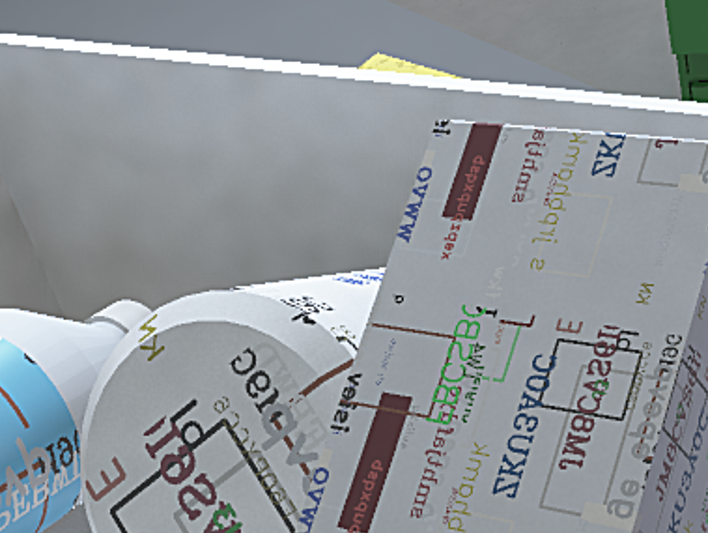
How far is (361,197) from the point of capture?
0.550 m

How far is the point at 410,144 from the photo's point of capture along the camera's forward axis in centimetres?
52.3

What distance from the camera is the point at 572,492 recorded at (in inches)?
10.92

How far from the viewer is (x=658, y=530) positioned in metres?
0.280

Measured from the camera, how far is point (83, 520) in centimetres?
54.1

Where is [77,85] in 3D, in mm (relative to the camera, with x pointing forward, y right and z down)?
(584, -93, -61)

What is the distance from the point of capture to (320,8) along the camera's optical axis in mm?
912

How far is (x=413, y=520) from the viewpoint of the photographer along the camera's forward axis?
0.288 meters

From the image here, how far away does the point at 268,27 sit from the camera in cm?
90.9

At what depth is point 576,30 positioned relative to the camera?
8.694 feet

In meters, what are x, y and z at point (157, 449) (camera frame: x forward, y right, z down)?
(0.380, -0.043, 0.041)

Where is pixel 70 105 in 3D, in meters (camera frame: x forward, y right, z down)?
(0.593, -0.097, -0.055)
